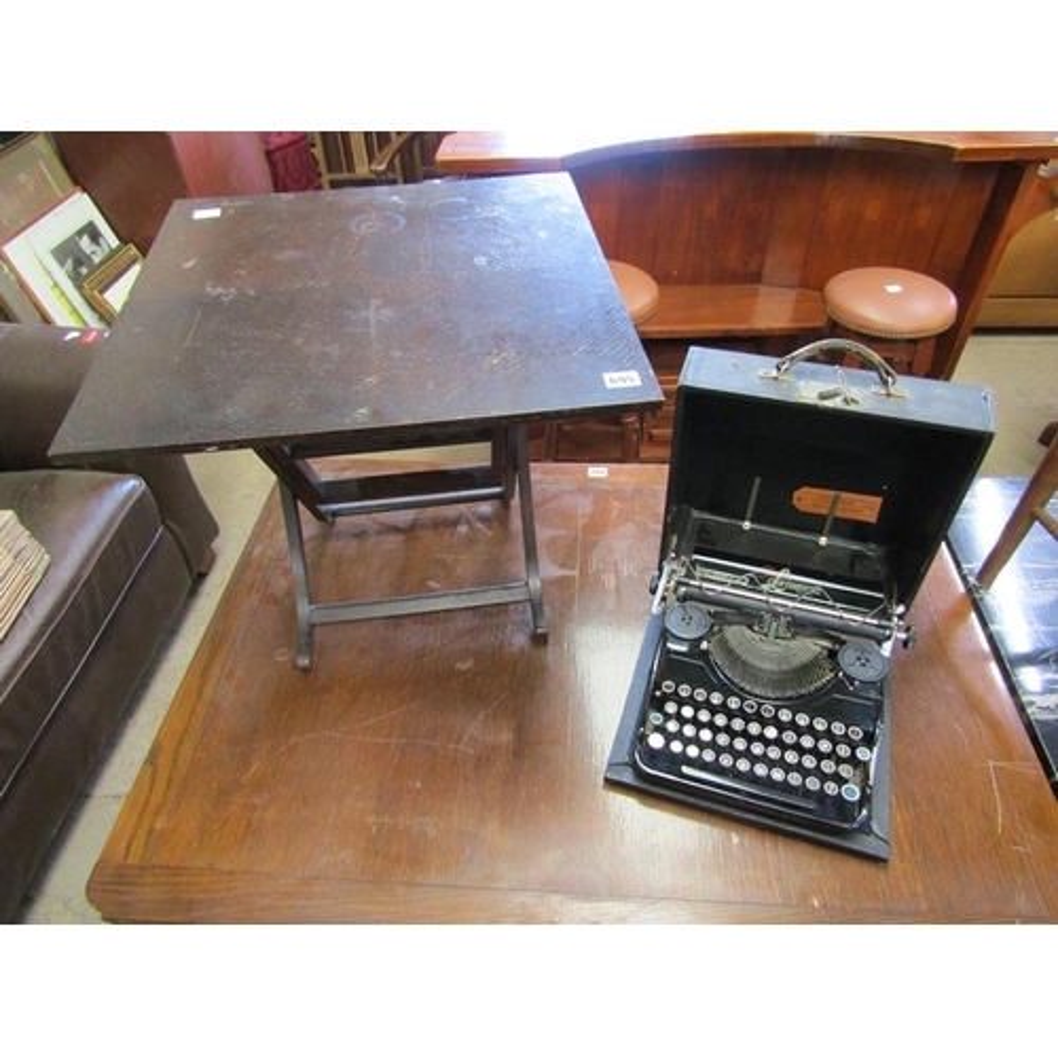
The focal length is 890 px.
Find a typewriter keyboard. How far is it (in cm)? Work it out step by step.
Position in the image: (760, 748)
Opposite edges: (644, 722), (870, 775)
Apparent span = √((870 - 644)² + (775 - 722)²) = 232 px
Physical span ≈ 23.1 cm
Depth = focal length × physical span / apparent span = 890 × 23.1 / 232 = 88.6 cm
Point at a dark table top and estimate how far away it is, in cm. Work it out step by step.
Position in the image: (360, 322)
Opposite edges: (98, 356), (614, 288)
Apparent span = √((614 - 98)² + (356 - 288)²) = 520 px
Physical span ≈ 56.0 cm
Depth = focal length × physical span / apparent span = 890 × 56.0 / 520 = 95.8 cm
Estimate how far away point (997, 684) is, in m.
1.000
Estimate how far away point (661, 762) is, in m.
0.900
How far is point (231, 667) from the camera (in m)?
1.058
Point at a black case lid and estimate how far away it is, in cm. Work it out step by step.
Position in the image: (824, 466)
Opposite edges: (676, 449), (972, 479)
Apparent span = √((972 - 676)² + (479 - 449)²) = 298 px
Physical span ≈ 30.2 cm
Depth = focal length × physical span / apparent span = 890 × 30.2 / 298 = 90.2 cm
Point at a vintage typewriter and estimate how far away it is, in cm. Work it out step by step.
Position in the image: (794, 587)
Opposite edges: (739, 815), (849, 345)
Apparent span = √((849 - 739)² + (815 - 345)²) = 483 px
Physical span ≈ 49.4 cm
Depth = focal length × physical span / apparent span = 890 × 49.4 / 483 = 91.0 cm
